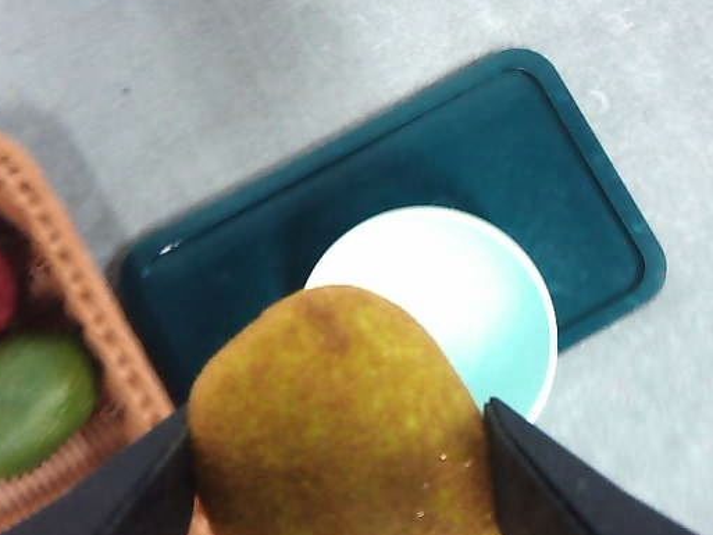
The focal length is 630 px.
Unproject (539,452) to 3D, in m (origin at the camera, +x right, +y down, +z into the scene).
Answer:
(0.029, 0.029, 0.099)

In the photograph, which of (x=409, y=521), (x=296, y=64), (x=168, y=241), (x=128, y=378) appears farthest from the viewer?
(x=296, y=64)

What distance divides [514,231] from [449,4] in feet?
0.45

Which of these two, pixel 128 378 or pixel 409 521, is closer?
pixel 409 521

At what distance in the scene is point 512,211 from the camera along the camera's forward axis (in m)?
0.35

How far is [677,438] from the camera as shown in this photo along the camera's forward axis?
1.153 ft

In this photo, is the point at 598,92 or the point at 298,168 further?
the point at 598,92

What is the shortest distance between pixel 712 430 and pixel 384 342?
0.32 metres

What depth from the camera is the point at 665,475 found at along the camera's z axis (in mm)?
349

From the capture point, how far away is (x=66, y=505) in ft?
0.28

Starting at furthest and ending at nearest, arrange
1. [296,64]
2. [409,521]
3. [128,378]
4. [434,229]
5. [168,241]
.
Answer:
[296,64] > [168,241] > [434,229] > [128,378] > [409,521]

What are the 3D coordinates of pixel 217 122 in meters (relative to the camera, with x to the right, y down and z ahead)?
(-0.077, -0.080, 0.350)

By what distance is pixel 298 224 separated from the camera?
13.56 inches

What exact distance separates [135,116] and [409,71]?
155mm

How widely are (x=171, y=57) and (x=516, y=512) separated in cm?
32.2

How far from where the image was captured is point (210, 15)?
0.36 m

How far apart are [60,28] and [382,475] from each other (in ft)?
1.12

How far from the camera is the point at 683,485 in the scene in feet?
1.14

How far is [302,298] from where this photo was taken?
0.12m

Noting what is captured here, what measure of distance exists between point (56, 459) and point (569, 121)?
0.33 meters

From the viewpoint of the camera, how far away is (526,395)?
297 mm

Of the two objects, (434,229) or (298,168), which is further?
(298,168)

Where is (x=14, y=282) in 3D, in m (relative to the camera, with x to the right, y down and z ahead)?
(-0.160, 0.007, 0.294)
